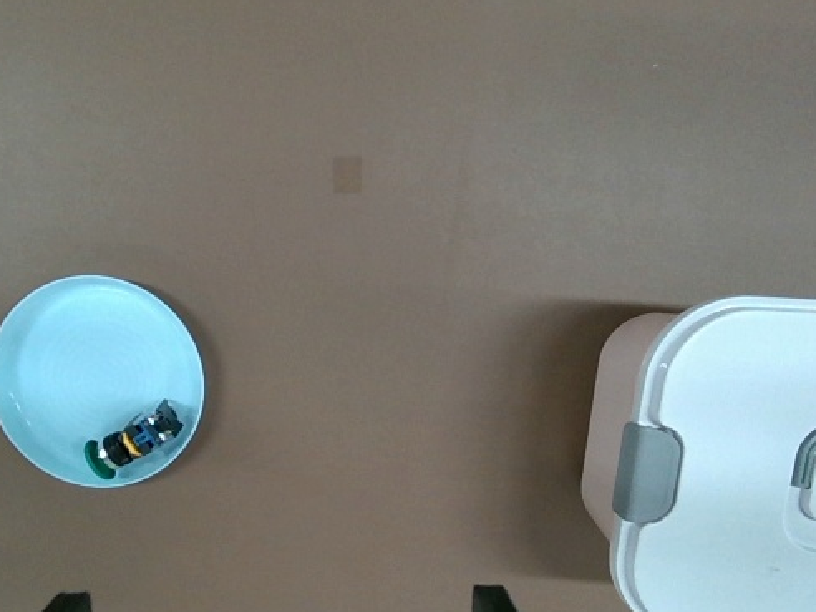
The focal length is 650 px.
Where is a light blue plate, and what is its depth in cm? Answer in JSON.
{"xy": [75, 352], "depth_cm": 55.4}
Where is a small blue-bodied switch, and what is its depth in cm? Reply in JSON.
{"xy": [143, 438], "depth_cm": 53.1}
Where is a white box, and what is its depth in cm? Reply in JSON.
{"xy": [735, 501], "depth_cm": 41.9}
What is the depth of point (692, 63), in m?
0.517
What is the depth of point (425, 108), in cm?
52.4
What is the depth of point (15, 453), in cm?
57.2
